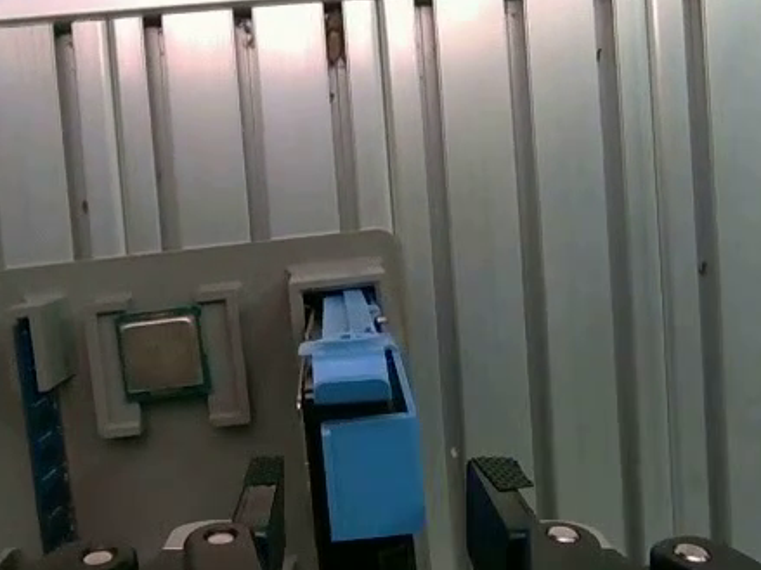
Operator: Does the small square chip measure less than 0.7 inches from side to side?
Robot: no
